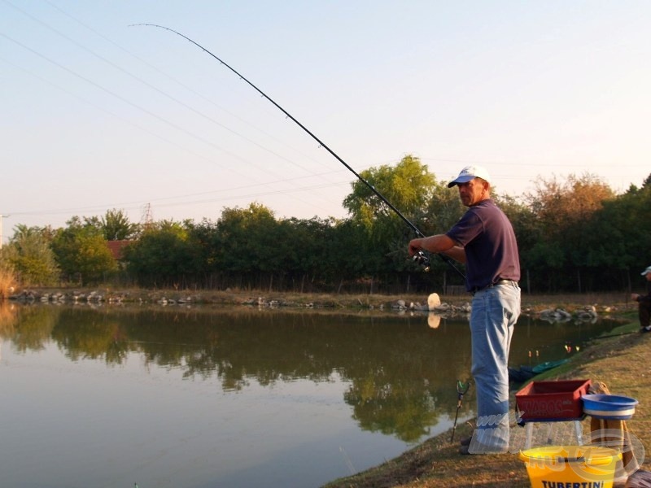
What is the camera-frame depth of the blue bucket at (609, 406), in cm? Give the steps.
Edges: (581, 400), (638, 403)
True size across the view ~ 29.7 cm
Apparent size = sqrt((638 - 581)**2 + (403 - 400)**2) = 57 px
Focal length ~ 680 px
Depth = focal length * true size / apparent size = 680 * 29.7 / 57 = 354.3 cm
